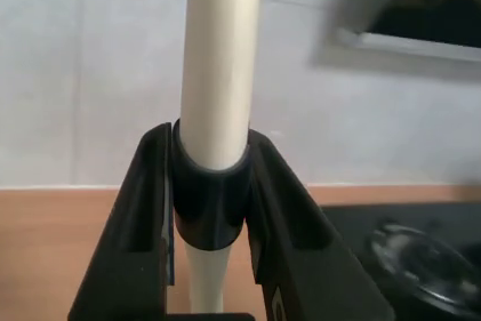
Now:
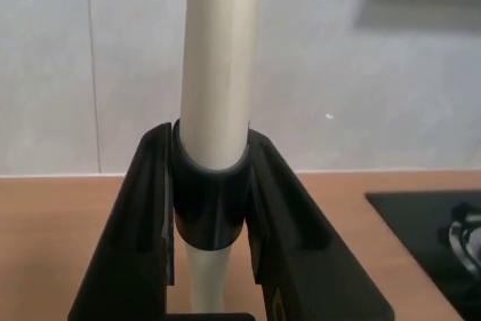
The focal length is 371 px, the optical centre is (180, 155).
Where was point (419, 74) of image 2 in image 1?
[357, 106]
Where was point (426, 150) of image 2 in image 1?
[358, 167]
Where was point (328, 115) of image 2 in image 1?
[278, 134]
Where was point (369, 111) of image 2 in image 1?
[315, 133]
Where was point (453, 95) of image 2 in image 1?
[381, 123]
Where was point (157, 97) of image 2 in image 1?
[133, 116]
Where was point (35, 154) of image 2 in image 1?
[9, 167]
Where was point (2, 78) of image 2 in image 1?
out of view
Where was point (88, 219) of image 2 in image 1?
[68, 232]
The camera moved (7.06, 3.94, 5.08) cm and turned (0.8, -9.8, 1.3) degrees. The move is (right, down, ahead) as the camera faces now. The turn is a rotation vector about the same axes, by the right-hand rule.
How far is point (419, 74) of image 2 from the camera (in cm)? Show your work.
Match in image 1: (357, 106)
Lens distortion: small
Corrected for the turn = (357, 106) rotated by (-0.8, 9.8, -1.3) degrees = (441, 101)
Parallax in y = 101 − 74 = 27 px
Pixels from centre = 101 − 155 = -54 px
Depth = (focal length × move down − pixels from centre × move ahead) ÷ parallax = (371 × 3.94 − (-54) × 5.08) ÷ 27 = (1461.74 − (-274.32)) ÷ 27 = 1736.06 ÷ 27 = 64.3 cm
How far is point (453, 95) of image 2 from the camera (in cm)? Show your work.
Match in image 1: (381, 123)
Lens distortion: small
Corrected for the turn = (381, 123) rotated by (-0.8, 9.8, -1.3) degrees = (471, 119)
Parallax in y = 119 − 95 = 24 px
Pixels from centre = 119 − 155 = -36 px
Depth = (focal length × move down − pixels from centre × move ahead) ÷ parallax = (371 × 3.94 − (-36) × 5.08) ÷ 24 = (1461.74 − (-182.88)) ÷ 24 = 1644.62 ÷ 24 = 68.5 cm
